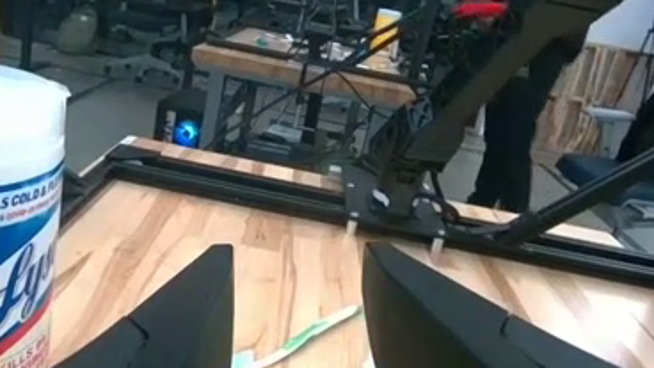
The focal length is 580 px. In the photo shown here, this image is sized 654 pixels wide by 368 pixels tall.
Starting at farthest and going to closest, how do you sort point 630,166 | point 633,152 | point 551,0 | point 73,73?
1. point 73,73
2. point 633,152
3. point 630,166
4. point 551,0

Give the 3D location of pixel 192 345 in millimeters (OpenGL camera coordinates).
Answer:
(-16, -19, -66)

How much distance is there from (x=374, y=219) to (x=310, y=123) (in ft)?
8.953

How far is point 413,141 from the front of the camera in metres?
0.683

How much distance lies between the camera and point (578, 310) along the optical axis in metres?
0.675

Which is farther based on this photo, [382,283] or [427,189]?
[427,189]

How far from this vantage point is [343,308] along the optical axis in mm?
563

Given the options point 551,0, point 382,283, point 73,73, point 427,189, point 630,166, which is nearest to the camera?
point 382,283

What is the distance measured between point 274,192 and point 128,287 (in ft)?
0.966

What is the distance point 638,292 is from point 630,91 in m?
4.979

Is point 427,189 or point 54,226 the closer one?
point 54,226

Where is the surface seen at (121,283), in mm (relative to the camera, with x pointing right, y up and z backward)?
(-188, -91, -511)

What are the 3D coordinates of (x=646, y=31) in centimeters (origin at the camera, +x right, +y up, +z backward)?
(259.7, 126.5, -503.3)

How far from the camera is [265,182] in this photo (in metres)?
0.793

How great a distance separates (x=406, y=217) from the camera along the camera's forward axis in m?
0.754

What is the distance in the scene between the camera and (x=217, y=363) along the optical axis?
0.273ft

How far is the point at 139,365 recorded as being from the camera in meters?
0.060

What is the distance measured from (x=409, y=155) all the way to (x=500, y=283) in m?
0.178

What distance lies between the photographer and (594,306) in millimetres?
690

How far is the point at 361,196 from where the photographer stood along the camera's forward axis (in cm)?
78.4

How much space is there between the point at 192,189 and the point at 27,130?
508mm

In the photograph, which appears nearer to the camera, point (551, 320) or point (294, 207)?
point (551, 320)

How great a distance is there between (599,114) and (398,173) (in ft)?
8.589
